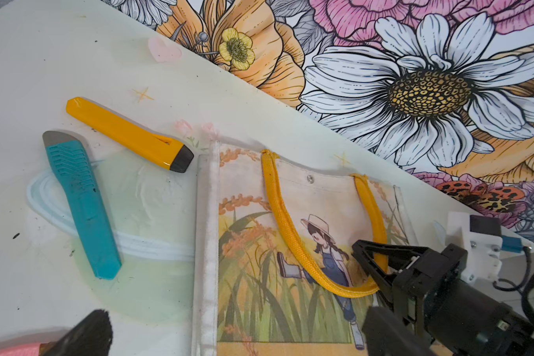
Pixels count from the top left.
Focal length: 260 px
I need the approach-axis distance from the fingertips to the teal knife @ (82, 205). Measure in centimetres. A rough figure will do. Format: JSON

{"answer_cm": 15}

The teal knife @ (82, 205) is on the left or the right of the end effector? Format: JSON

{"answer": "left"}

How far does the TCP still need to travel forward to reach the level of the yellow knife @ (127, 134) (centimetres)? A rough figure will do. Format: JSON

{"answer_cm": 23}

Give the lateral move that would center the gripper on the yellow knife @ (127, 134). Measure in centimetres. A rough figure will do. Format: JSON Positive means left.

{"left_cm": 13}

